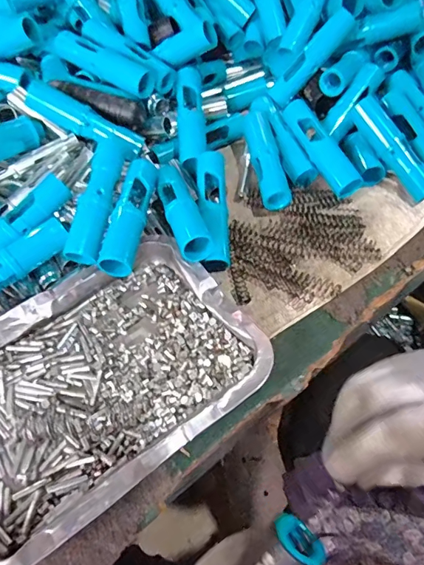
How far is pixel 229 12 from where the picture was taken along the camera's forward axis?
53.6 cm

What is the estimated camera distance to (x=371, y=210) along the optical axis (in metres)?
0.44

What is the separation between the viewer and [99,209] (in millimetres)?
394

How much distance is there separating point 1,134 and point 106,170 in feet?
0.35

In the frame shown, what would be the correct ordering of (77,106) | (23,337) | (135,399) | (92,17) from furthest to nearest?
(92,17) → (77,106) → (23,337) → (135,399)

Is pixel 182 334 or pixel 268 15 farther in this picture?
pixel 268 15

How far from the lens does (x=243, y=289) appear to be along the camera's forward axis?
0.40 meters

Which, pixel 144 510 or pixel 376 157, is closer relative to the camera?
pixel 144 510

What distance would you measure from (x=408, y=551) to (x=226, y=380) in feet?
0.78

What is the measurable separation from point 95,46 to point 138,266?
261mm

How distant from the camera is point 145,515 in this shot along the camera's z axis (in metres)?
0.30

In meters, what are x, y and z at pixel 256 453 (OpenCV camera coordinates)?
(0.090, 0.344, 0.848)

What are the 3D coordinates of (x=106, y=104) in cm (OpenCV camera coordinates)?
(-11.3, -19.2, 45.6)

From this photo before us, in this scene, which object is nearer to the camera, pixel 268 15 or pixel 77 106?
pixel 77 106

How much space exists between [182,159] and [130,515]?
0.33 meters

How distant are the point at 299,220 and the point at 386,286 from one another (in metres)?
0.11

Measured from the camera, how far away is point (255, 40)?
1.756ft

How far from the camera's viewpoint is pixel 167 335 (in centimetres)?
37.0

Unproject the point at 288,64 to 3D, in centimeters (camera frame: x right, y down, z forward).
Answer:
(9.2, -26.2, 50.4)

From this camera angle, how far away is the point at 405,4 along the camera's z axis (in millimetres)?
458

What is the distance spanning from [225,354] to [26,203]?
0.774 feet

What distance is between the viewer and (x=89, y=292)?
39.6 centimetres

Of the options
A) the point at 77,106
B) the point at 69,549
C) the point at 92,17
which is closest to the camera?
the point at 69,549
